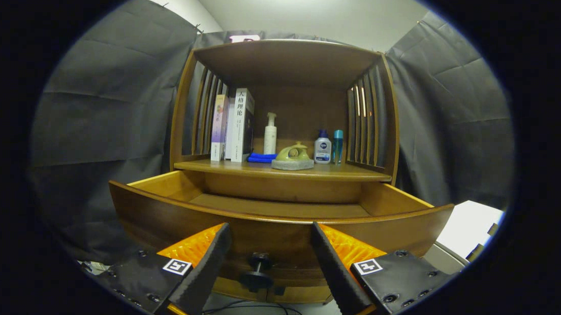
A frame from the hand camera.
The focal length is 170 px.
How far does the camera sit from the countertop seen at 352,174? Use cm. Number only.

35.3

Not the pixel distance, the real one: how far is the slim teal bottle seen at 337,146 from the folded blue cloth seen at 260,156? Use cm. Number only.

28.0

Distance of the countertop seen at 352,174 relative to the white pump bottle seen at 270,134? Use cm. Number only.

32.6

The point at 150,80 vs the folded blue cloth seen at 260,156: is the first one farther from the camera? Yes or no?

Yes.

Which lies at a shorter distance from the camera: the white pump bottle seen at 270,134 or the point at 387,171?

point at 387,171

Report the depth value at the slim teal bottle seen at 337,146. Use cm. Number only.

58.3

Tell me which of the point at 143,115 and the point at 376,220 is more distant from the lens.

point at 143,115

